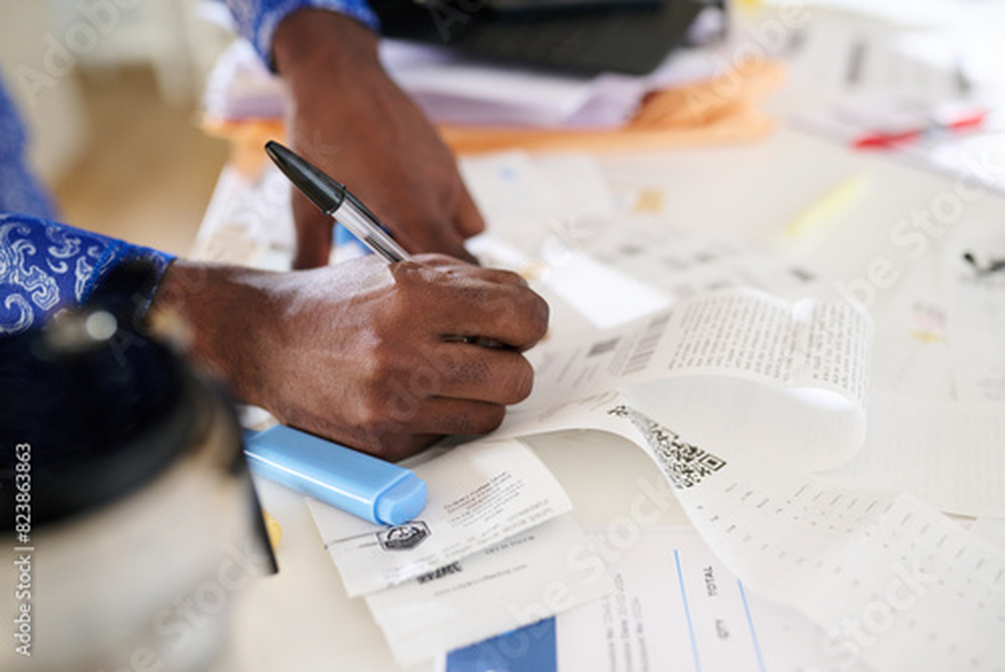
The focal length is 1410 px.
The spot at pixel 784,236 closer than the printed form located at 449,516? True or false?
false
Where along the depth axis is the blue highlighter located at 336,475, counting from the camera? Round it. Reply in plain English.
The blue highlighter located at 336,475 sits 52 cm from the camera.
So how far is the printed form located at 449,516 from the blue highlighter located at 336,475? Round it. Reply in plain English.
The estimated distance from the blue highlighter located at 336,475 to the printed form located at 449,516 is 4 cm.
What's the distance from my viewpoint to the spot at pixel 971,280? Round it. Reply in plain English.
The spot at pixel 971,280 is at a depth of 68 cm.
